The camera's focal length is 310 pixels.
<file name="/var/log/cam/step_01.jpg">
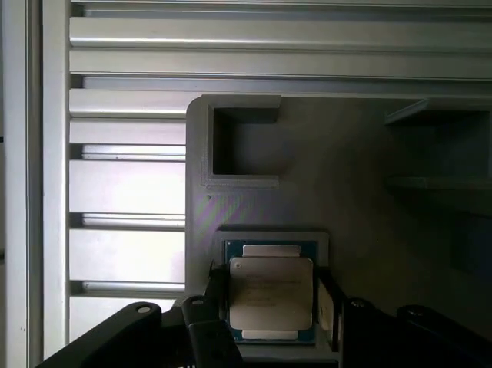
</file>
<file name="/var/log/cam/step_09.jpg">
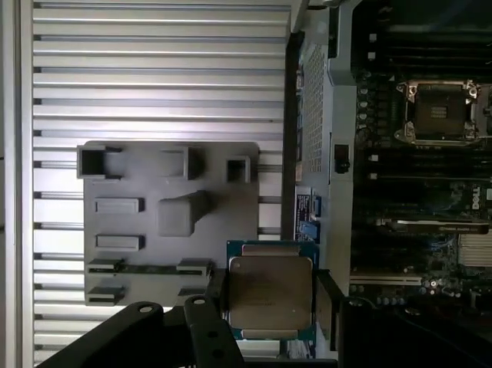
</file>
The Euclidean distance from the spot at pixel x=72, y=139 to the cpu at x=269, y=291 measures 345mm.
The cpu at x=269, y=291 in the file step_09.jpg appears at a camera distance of 156mm.
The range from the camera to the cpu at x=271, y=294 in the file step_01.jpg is 154mm.
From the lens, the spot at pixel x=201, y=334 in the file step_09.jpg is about 90mm away.
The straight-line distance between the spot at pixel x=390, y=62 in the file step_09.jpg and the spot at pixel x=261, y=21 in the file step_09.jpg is 161mm.
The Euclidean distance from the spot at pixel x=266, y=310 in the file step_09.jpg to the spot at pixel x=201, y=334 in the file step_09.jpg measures 73mm.
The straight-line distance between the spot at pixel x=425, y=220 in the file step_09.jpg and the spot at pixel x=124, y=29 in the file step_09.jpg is 407mm.
